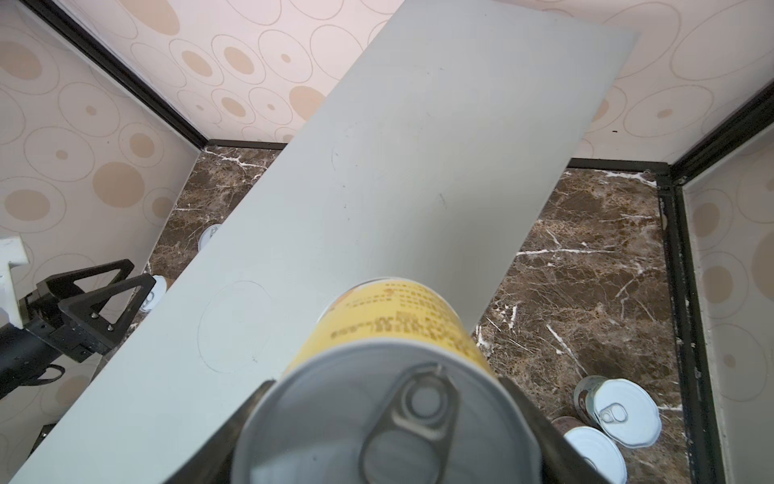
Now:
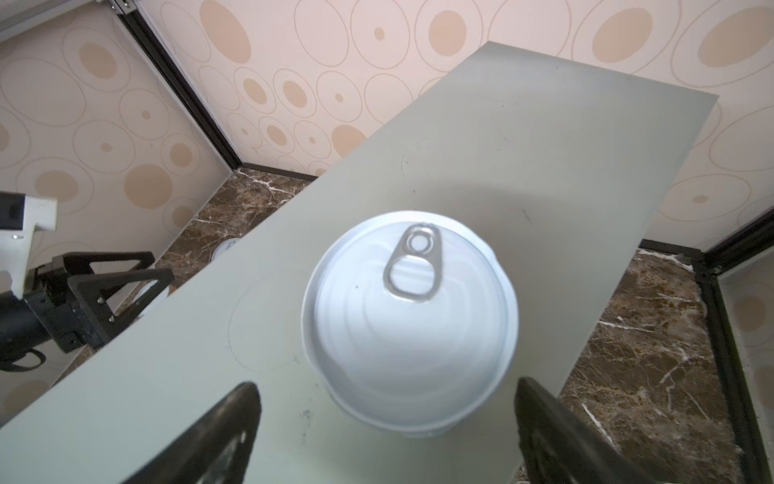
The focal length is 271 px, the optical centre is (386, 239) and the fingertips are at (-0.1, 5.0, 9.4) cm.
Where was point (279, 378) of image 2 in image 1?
[242, 378]
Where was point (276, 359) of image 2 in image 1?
[240, 361]
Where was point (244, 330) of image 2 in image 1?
[211, 341]
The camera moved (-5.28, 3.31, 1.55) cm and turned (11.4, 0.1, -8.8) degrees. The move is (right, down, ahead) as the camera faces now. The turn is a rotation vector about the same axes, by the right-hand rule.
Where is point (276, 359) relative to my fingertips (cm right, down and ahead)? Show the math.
Match in image 1: (240, 361)
Lens distortion: small
With the camera's turn undone = (240, 361) rotated by (-11.4, -0.1, 8.8) degrees = (200, 405)
Parallax in x = 200 - 276 = -76 px
Pixels from centre = 200 - 386 = -186 px
Depth = (focal length · move right - pixels from centre · move ahead) / parallax = (271 · (-5.28) - (-186) · 1.55) / (-76) = (-1430.88 - (-288.3)) / (-76) = -1142.58 / (-76) = 15.0 cm
Right of the camera ≈ -6.1 cm
Down from the camera ≈ 6.2 cm
From the fingertips = (right, down, depth) - fingertips = (-6.1, 6.2, 15.0) - (-0.1, 5.0, 9.4) = (-6.0, 1.2, 5.6) cm
If I closed now, would that point be between the fingertips? no
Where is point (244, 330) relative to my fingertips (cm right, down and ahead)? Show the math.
Match in image 1: (211, 341)
Lens distortion: small
With the camera's turn undone = (211, 341) rotated by (-11.4, -0.1, 8.8) degrees = (175, 376)
Parallax in x = 175 - 244 = -69 px
Pixels from centre = 175 - 386 = -211 px
Depth = (focal length · move right - pixels from centre · move ahead) / parallax = (271 · (-5.28) - (-211) · 1.55) / (-69) = (-1430.88 - (-327.05)) / (-69) = -1103.83 / (-69) = 16.0 cm
Right of the camera ≈ -8.5 cm
Down from the camera ≈ 5.0 cm
From the fingertips = (right, down, depth) - fingertips = (-8.5, 5.0, 16.0) - (-0.1, 5.0, 9.4) = (-8.4, 0.0, 6.6) cm
If I closed now, would that point be between the fingertips? no
